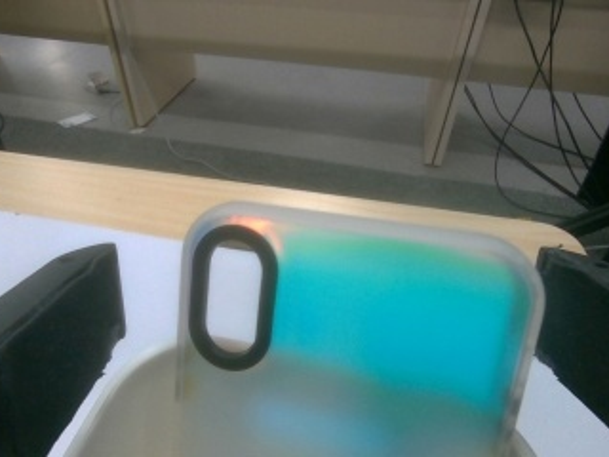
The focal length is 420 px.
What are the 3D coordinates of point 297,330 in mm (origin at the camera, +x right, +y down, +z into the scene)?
(-2, 22, 89)

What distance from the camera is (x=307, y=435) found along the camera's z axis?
0.095 meters

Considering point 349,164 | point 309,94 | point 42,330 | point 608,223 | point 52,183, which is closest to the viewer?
point 42,330

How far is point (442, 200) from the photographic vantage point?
1.455m

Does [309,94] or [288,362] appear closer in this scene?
[288,362]

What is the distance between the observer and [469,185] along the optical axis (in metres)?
1.525

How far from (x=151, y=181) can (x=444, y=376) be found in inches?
12.44

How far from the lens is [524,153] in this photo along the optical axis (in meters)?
1.731

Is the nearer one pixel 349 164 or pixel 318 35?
pixel 318 35

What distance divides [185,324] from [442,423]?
59mm

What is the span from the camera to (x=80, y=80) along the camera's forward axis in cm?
200.4

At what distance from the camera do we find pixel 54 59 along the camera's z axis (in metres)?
2.189

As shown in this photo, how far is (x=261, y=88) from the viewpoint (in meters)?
2.050

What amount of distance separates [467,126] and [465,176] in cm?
38.9

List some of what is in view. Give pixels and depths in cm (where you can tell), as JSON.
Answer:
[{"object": "teal phone case", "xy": [356, 324], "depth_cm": 8.6}, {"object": "white bin", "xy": [118, 398]}]

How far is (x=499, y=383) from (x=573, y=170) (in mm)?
1750

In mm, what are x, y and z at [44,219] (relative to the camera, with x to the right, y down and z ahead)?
(-184, -6, 282)

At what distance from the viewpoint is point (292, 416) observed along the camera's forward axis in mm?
94
